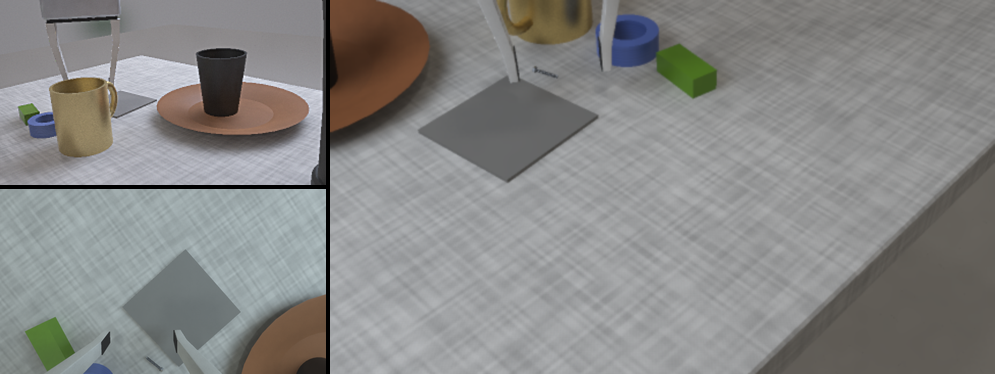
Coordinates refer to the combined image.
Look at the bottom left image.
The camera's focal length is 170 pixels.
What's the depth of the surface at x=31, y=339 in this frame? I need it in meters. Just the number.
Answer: 0.171
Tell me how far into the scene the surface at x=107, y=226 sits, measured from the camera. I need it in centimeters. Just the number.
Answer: 18.2
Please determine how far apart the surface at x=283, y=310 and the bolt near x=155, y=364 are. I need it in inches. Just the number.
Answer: 6.2
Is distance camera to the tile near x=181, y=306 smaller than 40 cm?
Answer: yep
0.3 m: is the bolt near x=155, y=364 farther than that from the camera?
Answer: nope
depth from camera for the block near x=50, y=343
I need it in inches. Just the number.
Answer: 6.8
